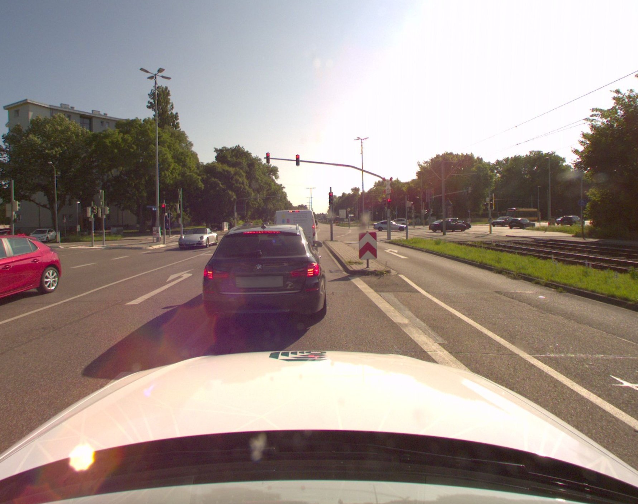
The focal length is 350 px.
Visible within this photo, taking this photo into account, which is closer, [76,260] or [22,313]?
[22,313]

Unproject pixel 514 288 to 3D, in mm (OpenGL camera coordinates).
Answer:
(4281, -766, -8210)

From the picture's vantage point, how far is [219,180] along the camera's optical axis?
55789 millimetres

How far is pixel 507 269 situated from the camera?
414 inches

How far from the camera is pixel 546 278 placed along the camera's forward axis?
8.77 m

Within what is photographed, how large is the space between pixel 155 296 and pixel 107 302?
907 mm

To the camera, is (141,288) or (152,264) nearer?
(141,288)

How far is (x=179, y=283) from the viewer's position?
8764 millimetres

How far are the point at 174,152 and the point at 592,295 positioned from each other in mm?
53082

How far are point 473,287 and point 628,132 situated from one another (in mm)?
25020

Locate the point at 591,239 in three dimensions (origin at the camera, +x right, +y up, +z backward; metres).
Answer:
(18.59, 0.99, -25.58)

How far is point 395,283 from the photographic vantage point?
336 inches

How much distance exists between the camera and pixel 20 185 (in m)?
41.2

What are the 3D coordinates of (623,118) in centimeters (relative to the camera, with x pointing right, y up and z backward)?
(2017, 893, -2418)

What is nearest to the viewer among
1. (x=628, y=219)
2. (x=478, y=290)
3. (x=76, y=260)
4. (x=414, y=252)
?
(x=478, y=290)

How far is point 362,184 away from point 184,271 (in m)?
46.8

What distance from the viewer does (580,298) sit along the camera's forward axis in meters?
7.28

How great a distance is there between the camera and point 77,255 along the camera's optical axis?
9.04 metres

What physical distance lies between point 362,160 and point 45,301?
5136cm

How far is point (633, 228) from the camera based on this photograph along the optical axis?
2712 centimetres

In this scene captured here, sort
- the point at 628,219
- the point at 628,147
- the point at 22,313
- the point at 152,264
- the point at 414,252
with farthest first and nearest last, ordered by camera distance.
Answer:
the point at 628,219 > the point at 628,147 > the point at 414,252 > the point at 152,264 > the point at 22,313

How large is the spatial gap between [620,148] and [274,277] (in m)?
28.8
